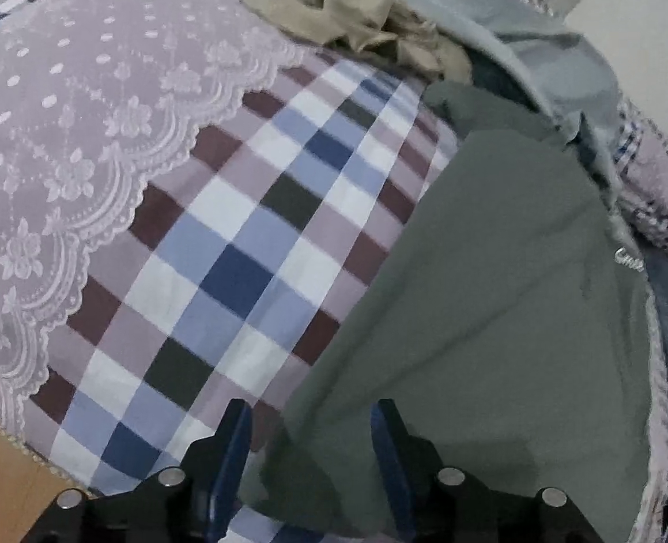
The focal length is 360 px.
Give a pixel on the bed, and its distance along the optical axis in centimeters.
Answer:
[222,276], 15.5 centimeters

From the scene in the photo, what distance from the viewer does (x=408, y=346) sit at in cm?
18.5

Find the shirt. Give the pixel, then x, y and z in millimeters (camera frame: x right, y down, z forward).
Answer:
(487,322), at (99, 30, 210)

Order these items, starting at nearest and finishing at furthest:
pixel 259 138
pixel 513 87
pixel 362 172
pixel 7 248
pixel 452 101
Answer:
pixel 7 248 → pixel 259 138 → pixel 362 172 → pixel 452 101 → pixel 513 87

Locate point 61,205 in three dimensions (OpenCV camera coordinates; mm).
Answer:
(-127, -37, 130)

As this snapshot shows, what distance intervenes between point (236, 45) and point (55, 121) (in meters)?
0.13

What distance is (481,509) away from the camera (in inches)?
2.29

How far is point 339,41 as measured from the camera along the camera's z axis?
268 millimetres

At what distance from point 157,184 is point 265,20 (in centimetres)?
19.6

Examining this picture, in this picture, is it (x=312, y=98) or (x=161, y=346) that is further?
(x=312, y=98)

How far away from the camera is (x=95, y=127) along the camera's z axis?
14.3cm

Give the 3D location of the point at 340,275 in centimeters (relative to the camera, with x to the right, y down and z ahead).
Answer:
(0.3, 0.2, 17.9)

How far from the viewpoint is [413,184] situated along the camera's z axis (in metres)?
0.23

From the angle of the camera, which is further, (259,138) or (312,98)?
(312,98)

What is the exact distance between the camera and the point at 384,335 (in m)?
0.18

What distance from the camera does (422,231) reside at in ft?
0.70

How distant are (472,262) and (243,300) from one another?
0.486 ft

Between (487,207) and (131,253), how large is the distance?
0.24 metres

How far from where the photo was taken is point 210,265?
0.504 feet
